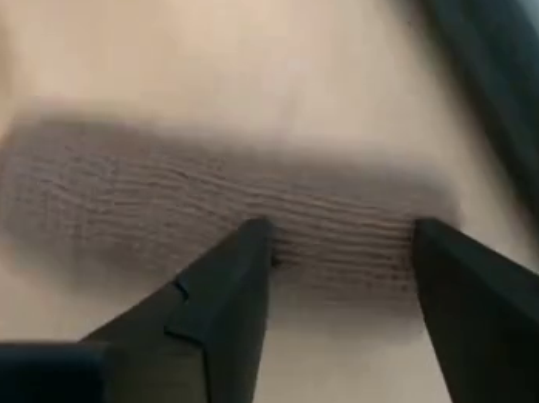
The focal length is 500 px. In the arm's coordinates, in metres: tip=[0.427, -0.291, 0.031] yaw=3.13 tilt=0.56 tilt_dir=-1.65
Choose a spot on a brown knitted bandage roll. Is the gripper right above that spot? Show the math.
Brown knitted bandage roll: pixel (212, 204)
Spot straight below the gripper: (337, 239)
Error right in the picture ≈ -0.028 m
Error up in the picture ≈ 0.008 m
Picture right, in the arm's axes = (cos(yaw), sin(yaw)) = (cos(3.13), sin(3.13)) = (-1.000, 0.012)
Picture up, in the arm's axes = (-sin(yaw), cos(yaw)) = (-0.012, -1.000)
Move = error right · picture right + error up · picture up = -0.028 · (-1.000, 0.012) + 0.008 · (-0.012, -1.000) = (0.028, -0.008) m
Target = tip + move = (0.427, -0.291) + (0.028, -0.008) = (0.455, -0.299) m
Length of the move = √(0.028² + (-0.008)²) = 0.029 m
Lined up (within 0.02 m)? 0.029 ≥ 0.02, so no
